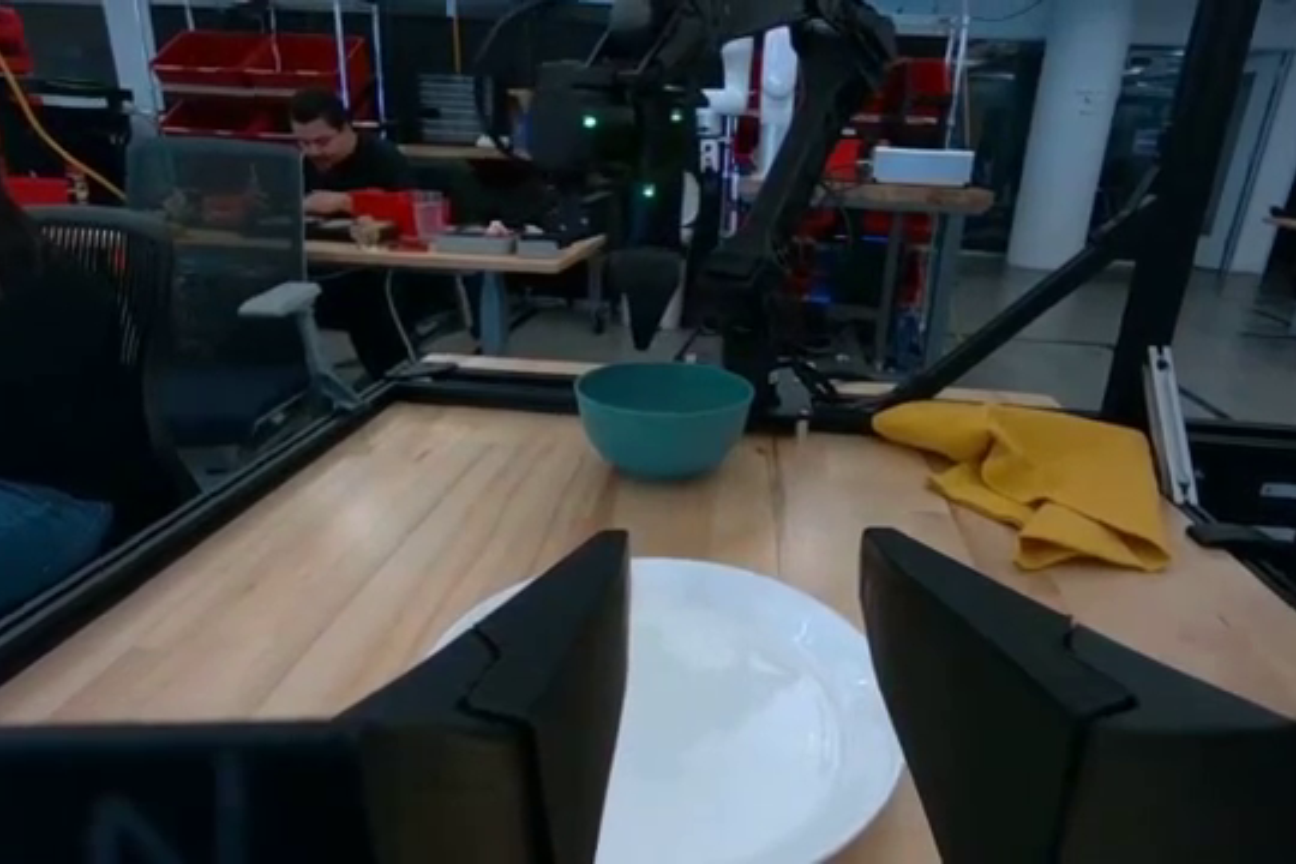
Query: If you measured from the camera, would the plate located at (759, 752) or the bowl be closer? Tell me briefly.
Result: The closer one is the plate.
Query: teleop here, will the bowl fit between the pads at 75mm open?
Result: No.
